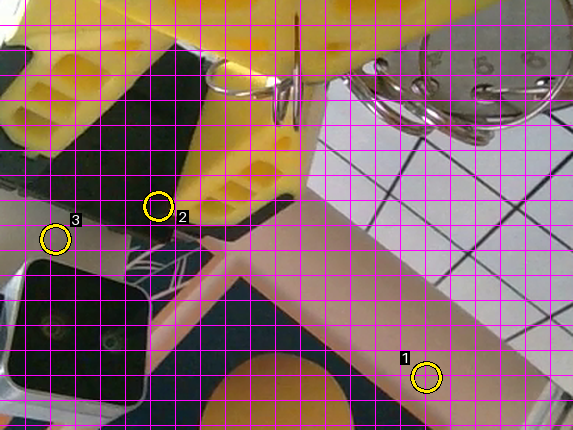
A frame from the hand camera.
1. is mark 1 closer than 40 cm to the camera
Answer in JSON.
{"estimate": false}
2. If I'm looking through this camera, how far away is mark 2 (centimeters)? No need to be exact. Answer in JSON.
{"estimate_cm": 19}
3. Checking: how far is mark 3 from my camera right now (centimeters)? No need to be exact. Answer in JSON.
{"estimate_cm": 19}
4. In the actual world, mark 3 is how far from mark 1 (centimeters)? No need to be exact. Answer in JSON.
{"estimate_cm": 59}
